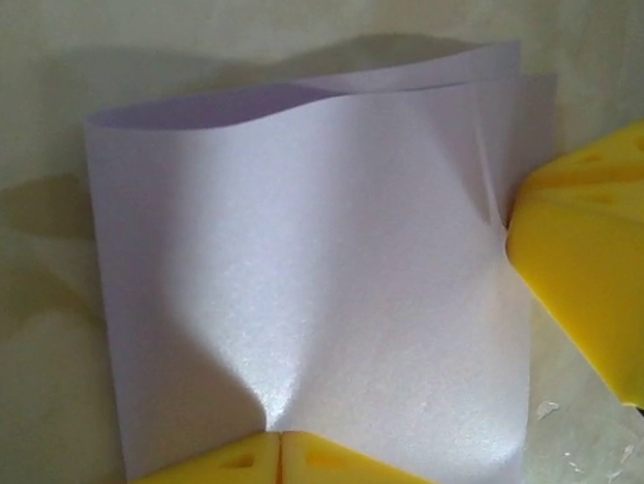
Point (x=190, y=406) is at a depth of 8 cm.
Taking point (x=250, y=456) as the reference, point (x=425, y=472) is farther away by 4 cm.
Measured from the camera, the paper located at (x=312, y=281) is 9 cm away.
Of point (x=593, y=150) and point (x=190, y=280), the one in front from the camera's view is point (x=190, y=280).
